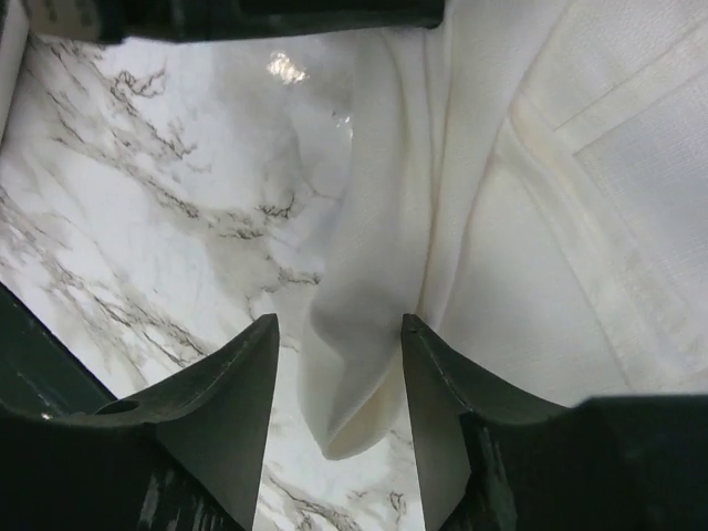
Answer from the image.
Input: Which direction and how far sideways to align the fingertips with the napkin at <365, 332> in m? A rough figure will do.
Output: 0.01 m to the right
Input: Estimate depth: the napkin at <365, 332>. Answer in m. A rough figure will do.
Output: 0.16 m
